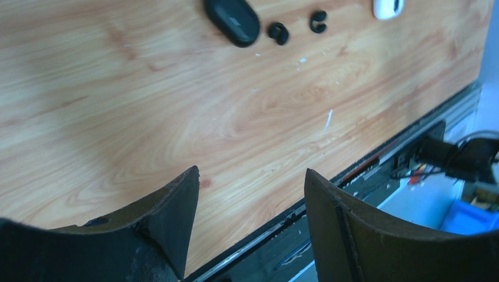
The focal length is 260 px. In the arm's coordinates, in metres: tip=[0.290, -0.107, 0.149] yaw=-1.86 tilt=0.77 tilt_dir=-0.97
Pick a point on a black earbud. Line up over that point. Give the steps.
Black earbud: pixel (278, 32)
Where the gripper would land: (180, 122)
Gap right in the image ≈ 0.118 m
Gap up in the image ≈ 0.094 m
Image right, in the arm's axes = (cos(yaw), sin(yaw)) = (cos(-1.86), sin(-1.86)) = (-0.285, -0.958)
Image up, in the arm's axes = (-sin(yaw), cos(yaw)) = (0.958, -0.285)
Move = gap right × image right + gap up × image up = 0.118 × (-0.285, -0.958) + 0.094 × (0.958, -0.285) = (0.056, -0.140) m
New position = tip + move = (0.290, -0.107) + (0.056, -0.140) = (0.346, -0.247) m
Distance to move = √(0.056² + (-0.140)²) = 0.151 m
Lined up to begin with (within 0.02 m)? 0.151 ≥ 0.02, so no
